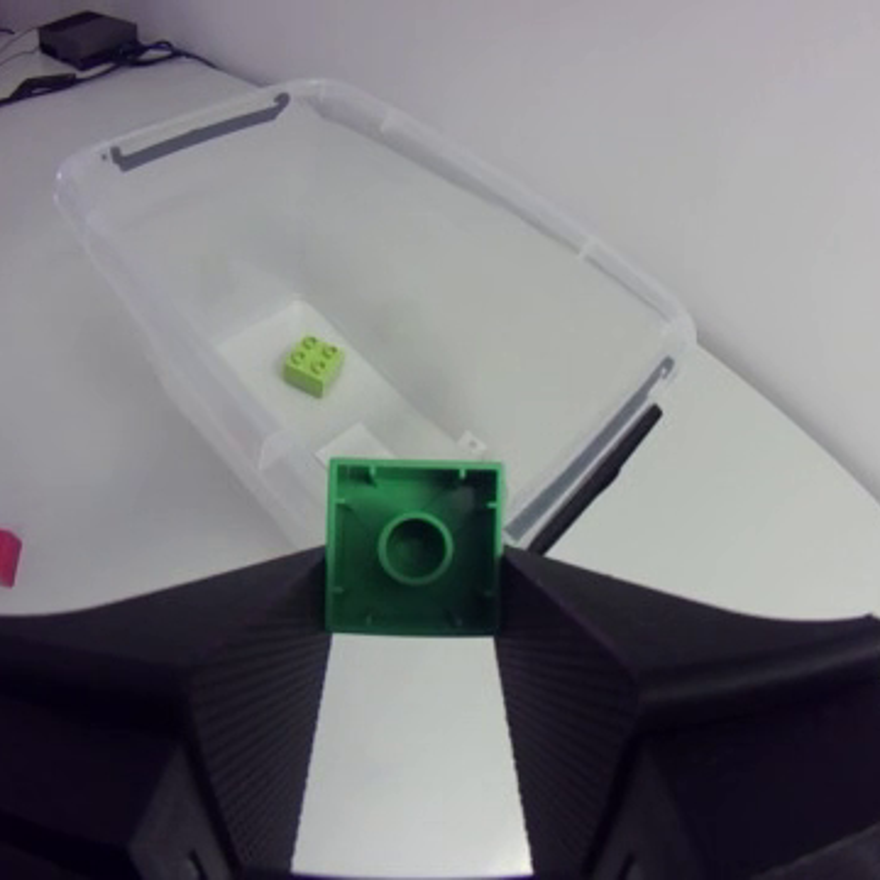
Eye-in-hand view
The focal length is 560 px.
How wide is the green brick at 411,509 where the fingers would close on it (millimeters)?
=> 31 millimeters
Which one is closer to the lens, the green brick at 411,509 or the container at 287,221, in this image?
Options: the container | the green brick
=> the green brick
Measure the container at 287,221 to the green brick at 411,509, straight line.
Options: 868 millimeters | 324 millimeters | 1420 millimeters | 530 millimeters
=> 324 millimeters
